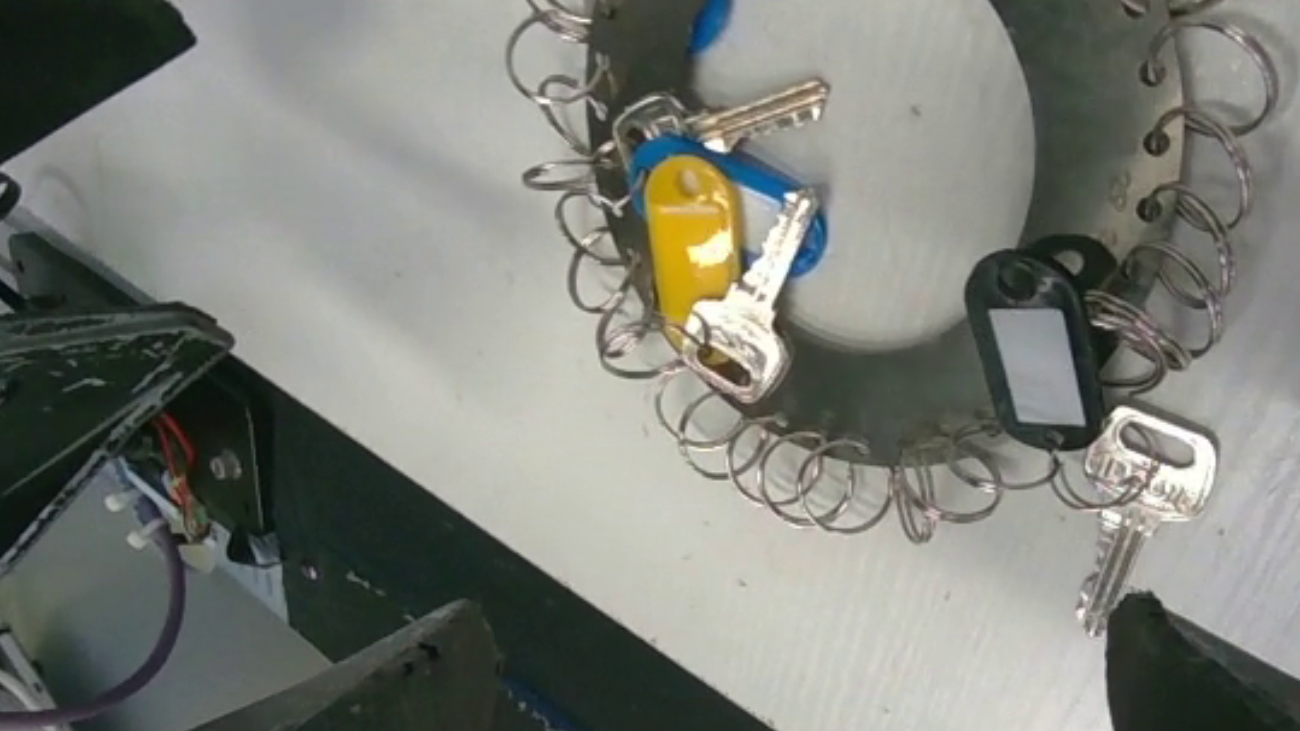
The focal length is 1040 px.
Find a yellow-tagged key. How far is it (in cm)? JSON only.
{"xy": [695, 206], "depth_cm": 22.8}
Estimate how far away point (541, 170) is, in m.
0.268
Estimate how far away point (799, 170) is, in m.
0.224
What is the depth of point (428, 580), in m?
0.378
